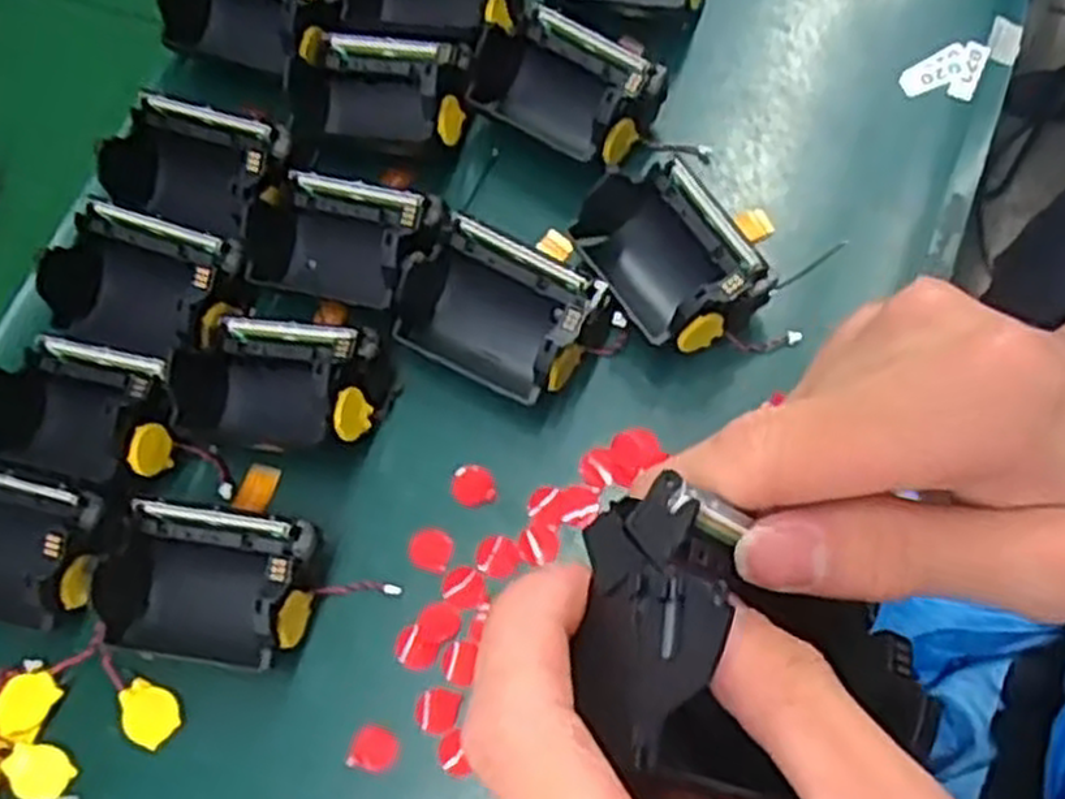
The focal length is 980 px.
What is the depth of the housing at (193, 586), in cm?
35.4
